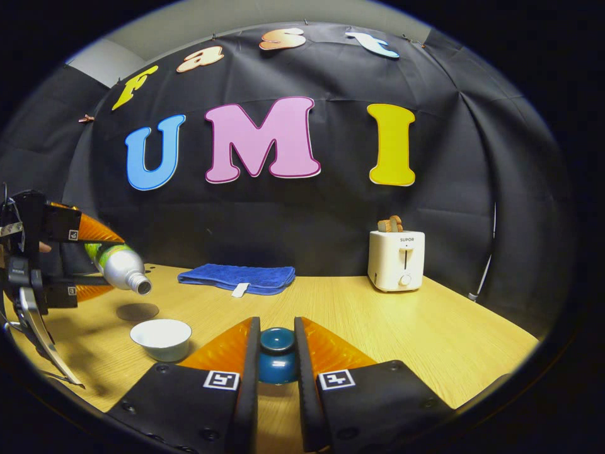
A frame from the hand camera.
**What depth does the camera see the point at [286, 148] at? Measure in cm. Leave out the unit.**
58.1

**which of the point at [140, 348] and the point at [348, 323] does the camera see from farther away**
point at [348, 323]

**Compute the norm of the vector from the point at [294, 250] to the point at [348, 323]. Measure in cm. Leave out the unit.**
37.3

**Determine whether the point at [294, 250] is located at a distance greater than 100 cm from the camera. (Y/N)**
N

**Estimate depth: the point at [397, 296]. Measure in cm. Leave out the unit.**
42.7

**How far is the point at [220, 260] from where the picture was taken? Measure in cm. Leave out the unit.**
68.6

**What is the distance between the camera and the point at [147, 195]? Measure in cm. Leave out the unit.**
63.2

